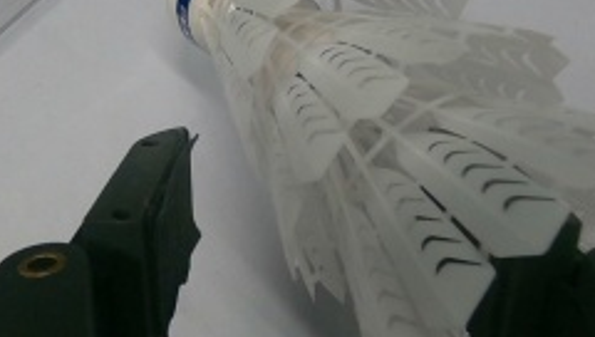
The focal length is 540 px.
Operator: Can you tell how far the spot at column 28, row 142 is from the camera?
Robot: 0.162 meters
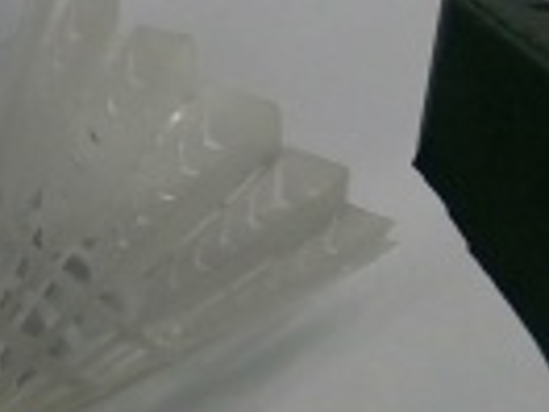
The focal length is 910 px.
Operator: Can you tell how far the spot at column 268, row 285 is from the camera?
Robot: 0.119 meters
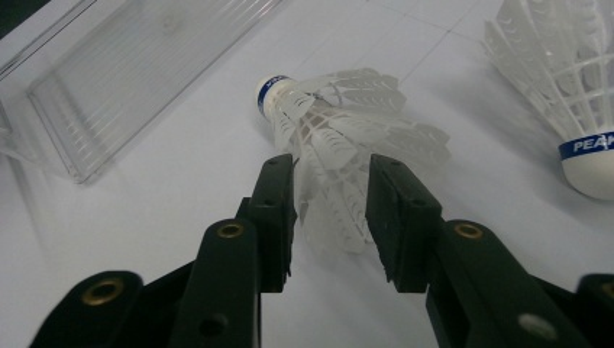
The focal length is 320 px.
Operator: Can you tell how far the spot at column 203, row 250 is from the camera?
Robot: 0.065 meters
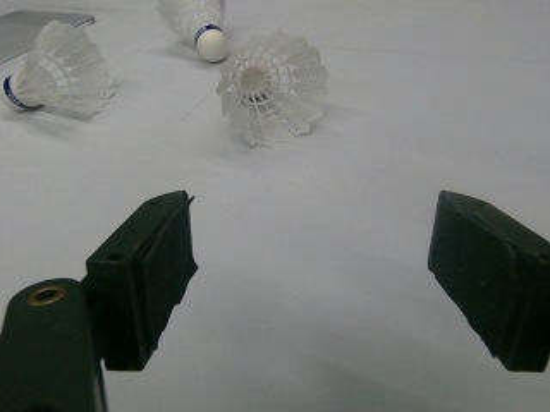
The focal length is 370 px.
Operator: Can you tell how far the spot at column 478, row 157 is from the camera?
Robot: 0.198 meters
